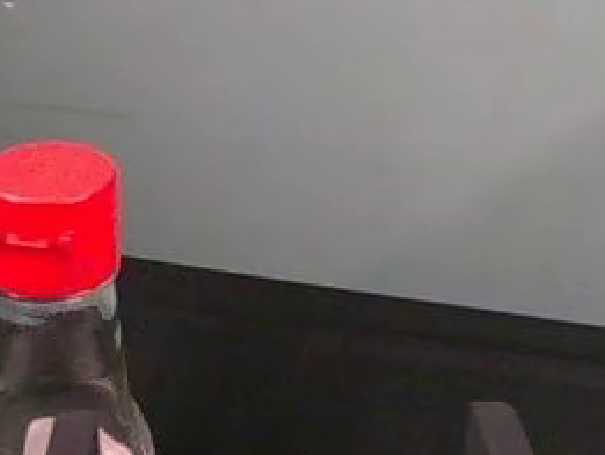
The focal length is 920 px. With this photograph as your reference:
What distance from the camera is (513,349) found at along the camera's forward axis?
0.645m

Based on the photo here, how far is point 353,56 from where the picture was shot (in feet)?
2.395

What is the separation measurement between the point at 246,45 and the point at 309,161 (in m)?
0.114

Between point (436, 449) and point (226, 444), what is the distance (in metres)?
0.121

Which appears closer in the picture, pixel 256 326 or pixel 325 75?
pixel 256 326

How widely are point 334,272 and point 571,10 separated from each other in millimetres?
301

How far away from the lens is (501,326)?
67.2 cm

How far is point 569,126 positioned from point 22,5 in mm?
457

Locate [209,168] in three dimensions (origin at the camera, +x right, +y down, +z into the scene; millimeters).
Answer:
(-81, -52, 791)

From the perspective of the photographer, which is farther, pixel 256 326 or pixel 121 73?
pixel 121 73

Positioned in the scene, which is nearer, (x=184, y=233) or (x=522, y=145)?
(x=522, y=145)

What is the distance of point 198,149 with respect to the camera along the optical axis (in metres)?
0.783

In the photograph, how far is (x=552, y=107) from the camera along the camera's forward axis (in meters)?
0.734

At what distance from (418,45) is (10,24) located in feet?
1.117

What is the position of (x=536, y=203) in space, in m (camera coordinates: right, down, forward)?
(0.192, -0.022, 0.777)

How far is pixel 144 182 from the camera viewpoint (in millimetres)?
804

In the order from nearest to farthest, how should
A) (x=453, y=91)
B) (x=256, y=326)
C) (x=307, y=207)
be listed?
(x=256, y=326), (x=453, y=91), (x=307, y=207)

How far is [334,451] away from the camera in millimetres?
539

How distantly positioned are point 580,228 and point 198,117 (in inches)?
13.03

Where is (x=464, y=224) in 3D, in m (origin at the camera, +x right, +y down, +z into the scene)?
(0.136, -0.005, 0.794)

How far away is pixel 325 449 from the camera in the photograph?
1.772 feet

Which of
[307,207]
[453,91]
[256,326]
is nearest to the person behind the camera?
[256,326]

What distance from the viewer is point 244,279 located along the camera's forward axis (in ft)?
2.285
